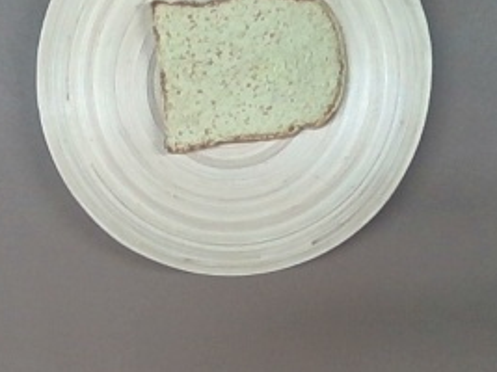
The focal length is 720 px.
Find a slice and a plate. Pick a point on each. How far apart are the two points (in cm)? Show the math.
Slice: at (250, 62), depth ~ 55.4 cm
Plate: at (250, 209), depth ~ 58.9 cm
Difference across the image ~ 10.9 cm
Depth difference = 58.9 - 55.4 = 3.5 cm
Total distance = sqrt(difference across the image**2 + depth difference**2) = sqrt(10.9**2 + 3.5**2) = 11.4 cm
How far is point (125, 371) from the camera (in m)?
0.65
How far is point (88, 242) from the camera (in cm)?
62.7
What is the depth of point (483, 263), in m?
0.61
